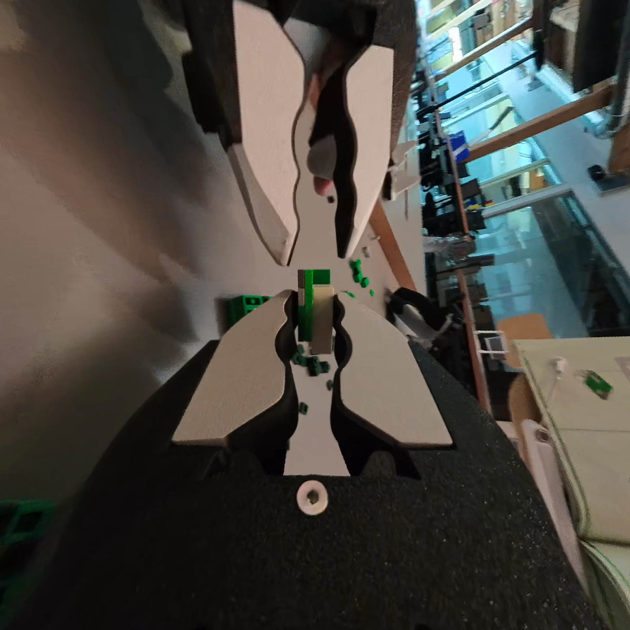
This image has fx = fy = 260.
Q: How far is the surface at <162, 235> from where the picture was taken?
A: about 0.144 metres
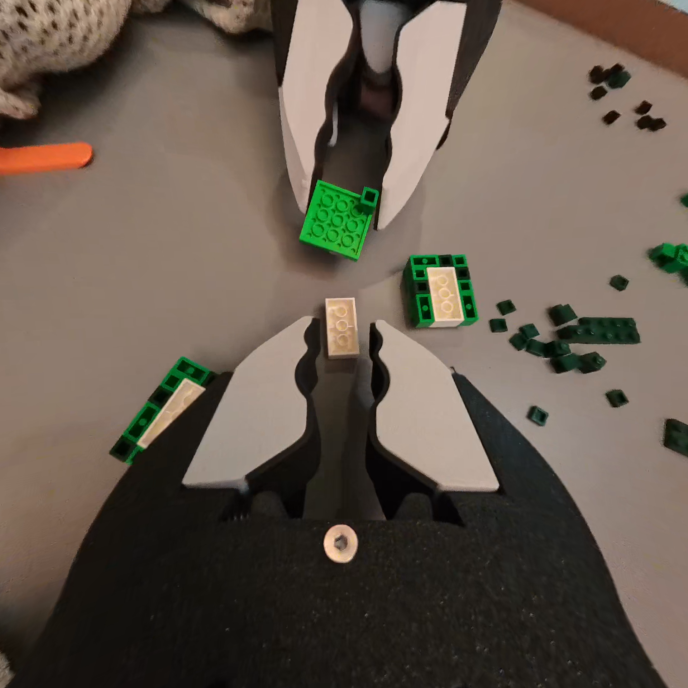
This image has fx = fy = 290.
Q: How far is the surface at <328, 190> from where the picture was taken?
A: about 0.151 metres
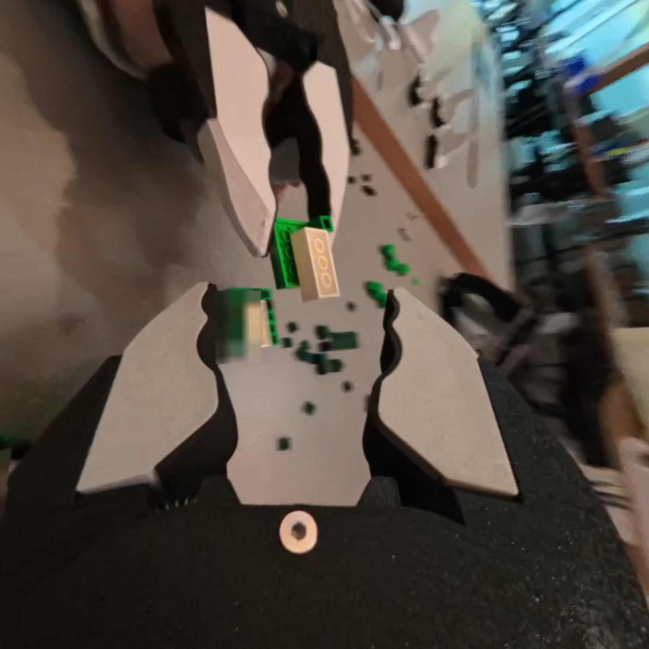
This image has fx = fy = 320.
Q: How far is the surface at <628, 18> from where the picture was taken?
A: about 4.193 metres
